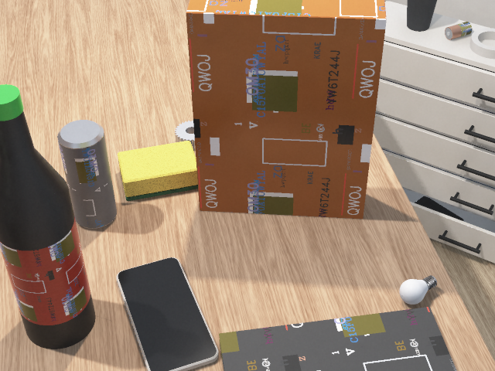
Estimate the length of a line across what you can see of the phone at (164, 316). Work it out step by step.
Actual span ≈ 7.4 cm
Edge pixels: (133, 328), (198, 305)
Span in pixels = √((198 − 133)² + (328 − 305)²) = 69 px
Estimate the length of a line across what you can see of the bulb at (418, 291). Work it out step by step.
Actual span ≈ 2.3 cm
Edge pixels: (416, 280), (420, 300)
Span in pixels = √((420 − 416)² + (300 − 280)²) = 20 px
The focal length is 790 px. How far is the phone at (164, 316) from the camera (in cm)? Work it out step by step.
Depth = focal length × actual span / span in pixels = 790 × 7.4 / 69 = 84.7 cm
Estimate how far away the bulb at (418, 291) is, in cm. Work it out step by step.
Depth = focal length × actual span / span in pixels = 790 × 2.3 / 20 = 90.8 cm
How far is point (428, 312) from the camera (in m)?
0.85
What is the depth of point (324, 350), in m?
0.82
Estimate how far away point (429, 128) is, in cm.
211.3
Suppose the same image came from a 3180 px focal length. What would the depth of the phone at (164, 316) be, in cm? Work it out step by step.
Depth = focal length × actual span / span in pixels = 3180 × 7.4 / 69 = 341.0 cm
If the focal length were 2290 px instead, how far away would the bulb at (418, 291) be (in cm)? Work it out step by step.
Depth = focal length × actual span / span in pixels = 2290 × 2.3 / 20 = 263.4 cm
